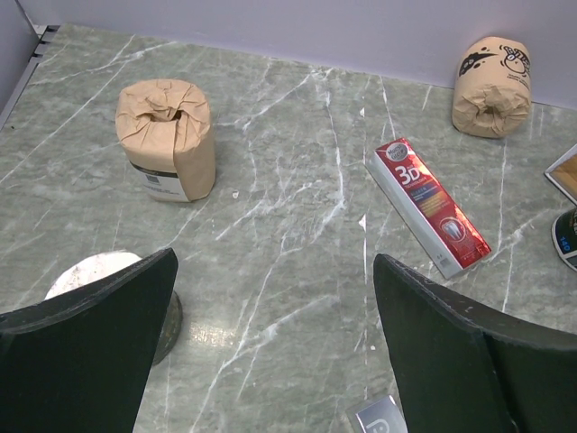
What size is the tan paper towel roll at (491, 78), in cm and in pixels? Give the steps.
True size ≈ 15.0 cm
Edge pixels: (491, 37), (491, 137)
Size in pixels = 137 - 37 = 100 px
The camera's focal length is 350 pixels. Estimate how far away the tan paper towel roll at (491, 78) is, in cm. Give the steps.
Depth = focal length * true size / size in pixels = 350 * 15.0 / 100 = 52.5 cm
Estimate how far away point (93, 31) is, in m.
0.568
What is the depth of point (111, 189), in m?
0.454
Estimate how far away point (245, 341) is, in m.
0.398
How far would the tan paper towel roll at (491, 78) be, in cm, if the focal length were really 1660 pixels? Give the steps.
Depth = focal length * true size / size in pixels = 1660 * 15.0 / 100 = 249.0 cm
